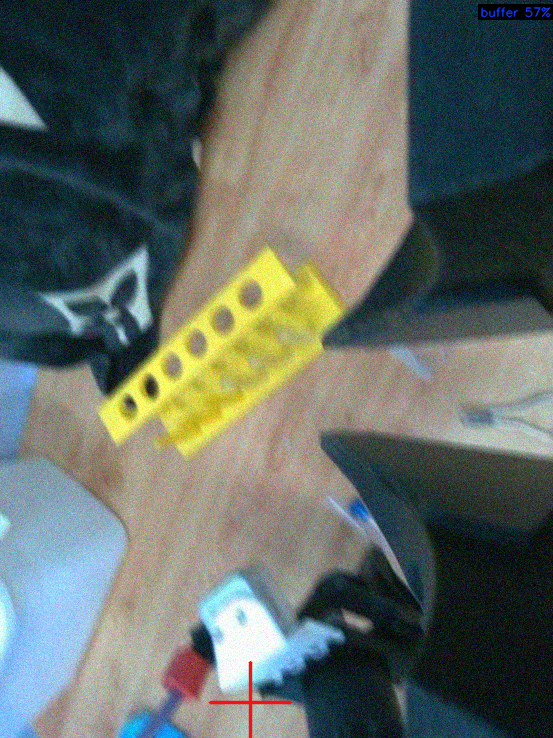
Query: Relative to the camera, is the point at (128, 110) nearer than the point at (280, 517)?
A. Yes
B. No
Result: A.
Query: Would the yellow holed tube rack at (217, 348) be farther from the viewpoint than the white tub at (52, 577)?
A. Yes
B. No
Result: B.
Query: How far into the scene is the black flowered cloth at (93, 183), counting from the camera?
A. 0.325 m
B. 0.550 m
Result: A.
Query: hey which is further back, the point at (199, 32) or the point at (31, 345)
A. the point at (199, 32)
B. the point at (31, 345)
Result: B.
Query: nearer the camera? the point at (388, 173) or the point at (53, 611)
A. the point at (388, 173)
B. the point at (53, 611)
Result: A.
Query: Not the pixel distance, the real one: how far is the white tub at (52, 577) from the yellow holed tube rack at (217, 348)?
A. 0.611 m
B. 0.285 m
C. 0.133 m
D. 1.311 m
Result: B.
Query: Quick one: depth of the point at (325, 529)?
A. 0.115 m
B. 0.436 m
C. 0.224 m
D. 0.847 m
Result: B.
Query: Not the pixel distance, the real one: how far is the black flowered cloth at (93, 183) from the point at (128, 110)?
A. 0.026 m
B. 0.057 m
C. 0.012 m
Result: B.
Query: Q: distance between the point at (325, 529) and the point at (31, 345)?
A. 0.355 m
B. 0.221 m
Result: A.
